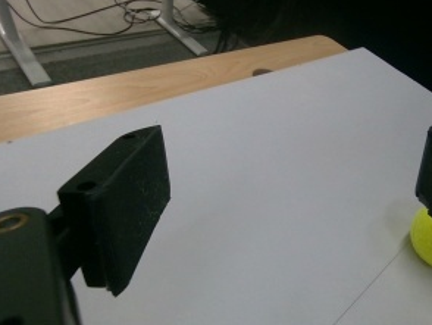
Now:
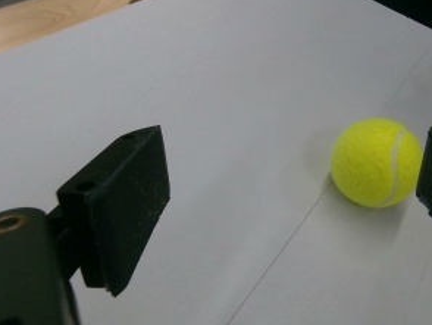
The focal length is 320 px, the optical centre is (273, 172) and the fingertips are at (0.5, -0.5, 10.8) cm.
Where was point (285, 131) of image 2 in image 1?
[372, 196]
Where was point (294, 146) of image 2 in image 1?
[379, 208]
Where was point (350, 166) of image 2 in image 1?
out of view
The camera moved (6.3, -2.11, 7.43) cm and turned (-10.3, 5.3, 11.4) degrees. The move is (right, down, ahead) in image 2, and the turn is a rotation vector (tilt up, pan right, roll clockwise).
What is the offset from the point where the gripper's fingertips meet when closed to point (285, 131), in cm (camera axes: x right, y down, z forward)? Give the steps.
Match in image 1: (372, 196)
Lens distortion: small
Without the rotation = (372, 196) rotated by (10.3, -5.3, -11.4) degrees = (338, 122)
Shift in x = 338 - 285 = 53 px
Pixels from centre = 338 - 273 = 65 px
Depth = (focal length × move right - pixels from centre × move ahead) / shift = (320 × 6.3 - 65 × 7.43) / 53 = (2016 - 482.95) / 53 = 1533.05 / 53 = 28.9 cm
Right of the camera = (x - centre x) × depth / focal length = (285 - 273) × 28.9 / 320 = 1.1 cm
Down from the camera = (y - centre y) × depth / focal length = (131 - 172) × 28.9 / 320 = -3.7 cm
From the fingertips = (right, down, depth) - fingertips = (1.1, -3.7, 28.9) - (0.5, -0.5, 10.8) = (0.6, -3.2, 18.1) cm
Between the fingers? no
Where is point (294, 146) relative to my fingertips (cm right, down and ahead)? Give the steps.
Match in image 1: (379, 208)
Lens distortion: small
Without the rotation = (379, 208) rotated by (10.3, -5.3, -11.4) degrees = (347, 132)
Shift in x = 347 - 294 = 53 px
Pixels from centre = 347 - 273 = 74 px
Depth = (focal length × move right - pixels from centre × move ahead) / shift = (320 × 6.3 - 74 × 7.43) / 53 = (2016 - 549.82) / 53 = 1466.18 / 53 = 27.7 cm
Right of the camera = (x - centre x) × depth / focal length = (294 - 273) × 27.7 / 320 = 1.8 cm
Down from the camera = (y - centre y) × depth / focal length = (146 - 172) × 27.7 / 320 = -2.3 cm
From the fingertips = (right, down, depth) - fingertips = (1.8, -2.3, 27.7) - (0.5, -0.5, 10.8) = (1.3, -1.8, 16.9) cm
Between the fingers? no
